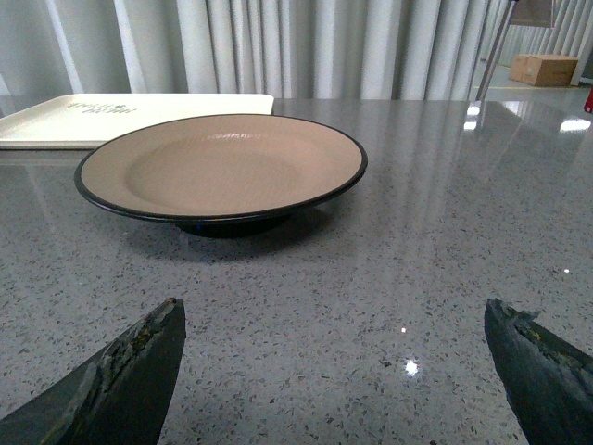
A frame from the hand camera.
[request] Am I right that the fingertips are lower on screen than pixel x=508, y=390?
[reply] No.
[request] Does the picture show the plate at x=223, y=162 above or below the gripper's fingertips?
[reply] Above.
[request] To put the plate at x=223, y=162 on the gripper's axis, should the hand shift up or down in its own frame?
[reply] Down.
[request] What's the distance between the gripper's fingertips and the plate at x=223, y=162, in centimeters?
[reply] 27.8 cm.
